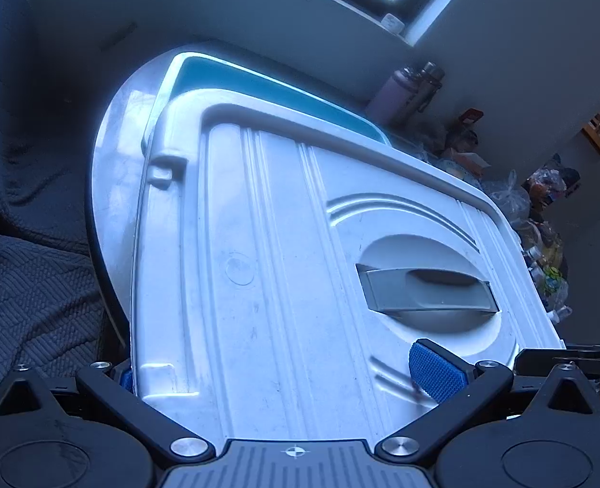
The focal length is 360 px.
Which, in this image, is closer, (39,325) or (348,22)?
(39,325)

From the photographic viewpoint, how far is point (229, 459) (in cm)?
5.7

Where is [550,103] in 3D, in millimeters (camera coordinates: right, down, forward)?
(930, -533, 1030)

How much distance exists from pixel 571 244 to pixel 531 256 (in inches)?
58.67

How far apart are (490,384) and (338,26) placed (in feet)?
3.268

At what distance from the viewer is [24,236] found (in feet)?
1.945

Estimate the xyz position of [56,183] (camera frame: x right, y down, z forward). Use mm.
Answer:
(-568, -147, 692)

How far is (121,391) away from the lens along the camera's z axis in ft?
0.257

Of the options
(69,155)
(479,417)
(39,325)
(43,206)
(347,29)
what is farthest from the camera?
(347,29)

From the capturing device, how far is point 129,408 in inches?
2.83

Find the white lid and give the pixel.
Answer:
[282, 260]

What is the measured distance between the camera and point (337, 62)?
0.938m

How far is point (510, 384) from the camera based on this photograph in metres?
0.085

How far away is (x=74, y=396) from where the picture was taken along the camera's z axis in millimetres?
79

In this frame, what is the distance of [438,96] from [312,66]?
1.368 ft

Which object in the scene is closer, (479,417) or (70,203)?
(479,417)

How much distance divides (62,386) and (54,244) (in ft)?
2.306

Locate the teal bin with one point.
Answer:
(269, 95)

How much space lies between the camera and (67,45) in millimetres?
745
